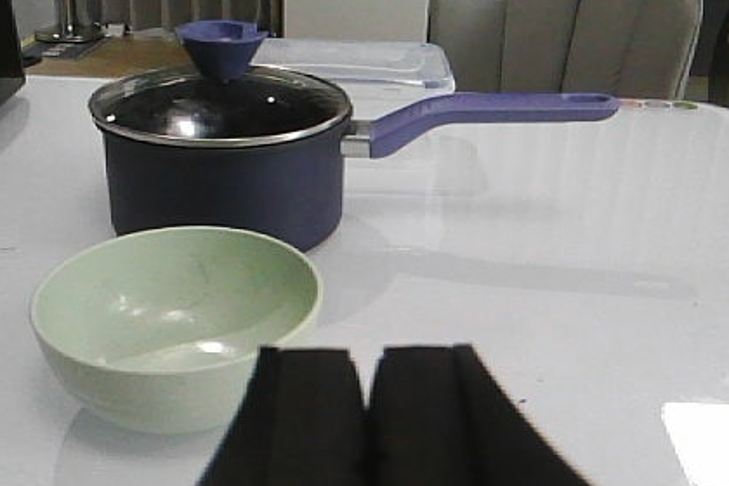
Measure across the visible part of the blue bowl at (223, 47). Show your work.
Actual span ~ 4.3 cm
Opposite edges: (222, 19), (222, 80)
Span in the image = 80 - 19 = 61 px
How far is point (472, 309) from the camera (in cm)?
51.3
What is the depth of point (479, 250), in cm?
58.6
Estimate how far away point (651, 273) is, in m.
0.561
